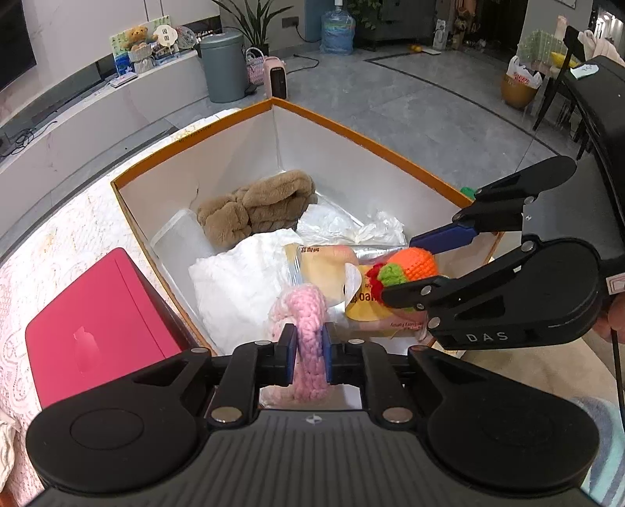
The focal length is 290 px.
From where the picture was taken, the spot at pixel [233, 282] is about 244 mm away.
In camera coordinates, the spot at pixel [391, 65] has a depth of 1833 mm.
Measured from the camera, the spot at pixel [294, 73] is 1645 mm away.
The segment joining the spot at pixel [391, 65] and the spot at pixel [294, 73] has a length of 798 mm.
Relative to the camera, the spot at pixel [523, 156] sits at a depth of 1195 mm.
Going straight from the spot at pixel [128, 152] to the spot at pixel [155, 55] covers 616 mm.
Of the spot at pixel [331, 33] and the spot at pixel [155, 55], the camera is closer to the spot at pixel [155, 55].
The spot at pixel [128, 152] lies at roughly 1158 mm from the camera.
